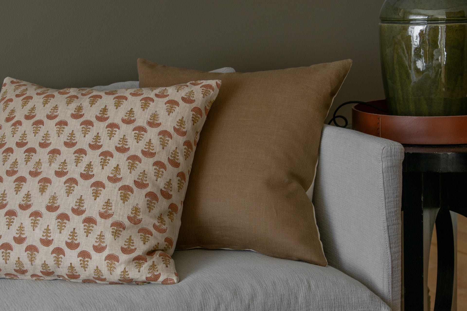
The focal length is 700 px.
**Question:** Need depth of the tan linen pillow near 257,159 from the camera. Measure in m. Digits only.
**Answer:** 1.659

